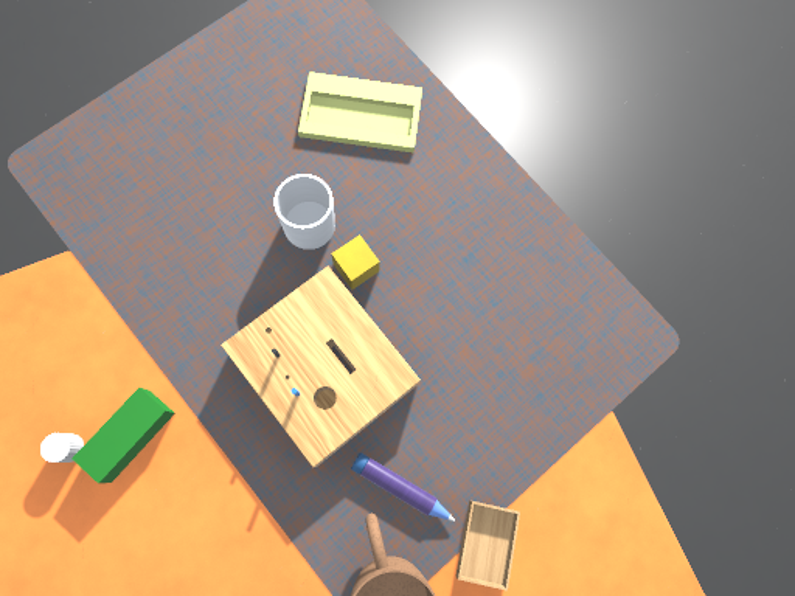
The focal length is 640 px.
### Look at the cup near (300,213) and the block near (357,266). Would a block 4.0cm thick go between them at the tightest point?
no

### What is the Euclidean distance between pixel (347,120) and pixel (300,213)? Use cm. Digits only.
11.7

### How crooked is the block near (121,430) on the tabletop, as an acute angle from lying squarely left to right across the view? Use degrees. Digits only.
50

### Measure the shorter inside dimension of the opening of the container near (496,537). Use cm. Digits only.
4.0

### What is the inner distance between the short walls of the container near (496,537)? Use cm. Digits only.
6.3

